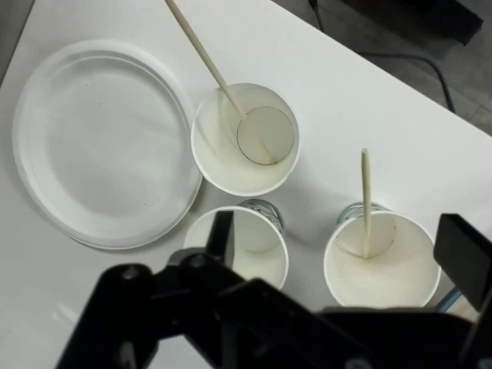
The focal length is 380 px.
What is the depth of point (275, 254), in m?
0.364
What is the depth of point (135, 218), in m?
0.431
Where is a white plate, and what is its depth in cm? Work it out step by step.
Position in the image: (108, 172)
Edge pixels: (90, 40), (119, 248)
Span in pixels = sqrt((119 - 90)**2 + (248 - 40)**2) = 210 px
True span ~ 22.6 cm
Distance = focal length * true span / span in pixels = 380 * 22.6 / 210 = 40.9 cm
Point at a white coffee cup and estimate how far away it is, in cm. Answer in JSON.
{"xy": [391, 280], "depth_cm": 33.3}
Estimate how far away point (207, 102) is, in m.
0.292
